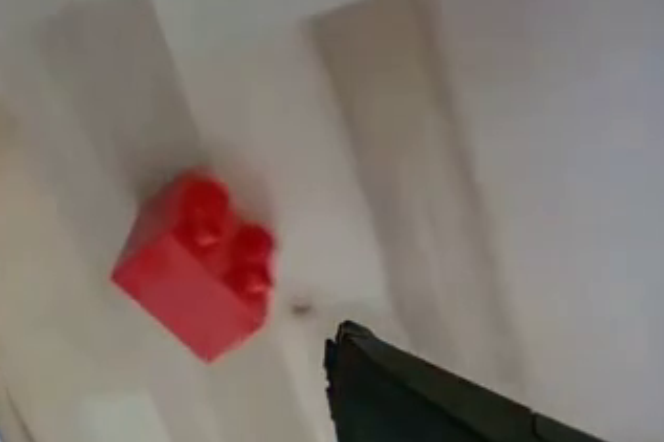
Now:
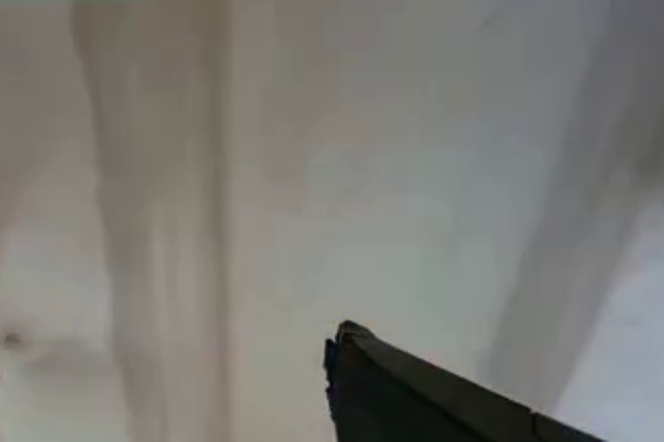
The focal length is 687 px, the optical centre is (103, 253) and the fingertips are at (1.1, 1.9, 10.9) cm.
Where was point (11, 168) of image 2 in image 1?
[281, 165]
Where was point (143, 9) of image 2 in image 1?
[362, 12]
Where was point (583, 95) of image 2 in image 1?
out of view
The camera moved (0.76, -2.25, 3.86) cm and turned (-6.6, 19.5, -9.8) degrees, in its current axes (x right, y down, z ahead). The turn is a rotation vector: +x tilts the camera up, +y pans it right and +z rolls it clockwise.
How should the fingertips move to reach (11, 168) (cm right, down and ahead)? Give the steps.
Same point in image 1: (281, 165)
Lens distortion: small
With the camera's turn undone = (281, 165) rotated by (6.6, -19.5, 9.8) degrees = (64, 98)
Parallax in y = 98 - 168 = -70 px
Pixels from centre = 98 - 253 = -155 px
Depth = (focal length * move down - pixels from centre * move ahead) / parallax = (687 * (-2.25) - (-155) * 3.86) / (-70) = (-1545.75 - (-598.3)) / (-70) = -947.45 / (-70) = 13.5 cm
Right of the camera = (x - centre x) * depth / focal length = (11 - 103) * 13.5 / 687 = -1.8 cm
Down from the camera = (y - centre y) * depth / focal length = (168 - 253) * 13.5 / 687 = -1.7 cm
Offset = (right, down, depth) - fingertips = (-1.8, -1.7, 13.5) - (1.1, 1.9, 10.9) = (-2.9, -3.6, 2.6) cm
If I closed now, would that point be between the fingertips? no
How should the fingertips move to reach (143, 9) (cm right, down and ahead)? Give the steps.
Same point in image 1: (362, 12)
Lens distortion: small
With the camera's turn undone = (362, 12) rotated by (6.6, -19.5, 9.8) degrees = (165, -31)
Parallax in y = -31 - 9 = -40 px
Pixels from centre = -31 - 253 = -284 px
Depth = (focal length * move down - pixels from centre * move ahead) / parallax = (687 * (-2.25) - (-284) * 3.86) / (-40) = (-1545.75 - (-1096.24)) / (-40) = -449.51 / (-40) = 11.2 cm
Right of the camera = (x - centre x) * depth / focal length = (143 - 103) * 11.2 / 687 = 0.7 cm
Down from the camera = (y - centre y) * depth / focal length = (9 - 253) * 11.2 / 687 = -4.0 cm
Offset = (right, down, depth) - fingertips = (0.7, -4.0, 11.2) - (1.1, 1.9, 10.9) = (-0.4, -5.9, 0.3) cm
If I closed now, would that point be between the fingertips? no
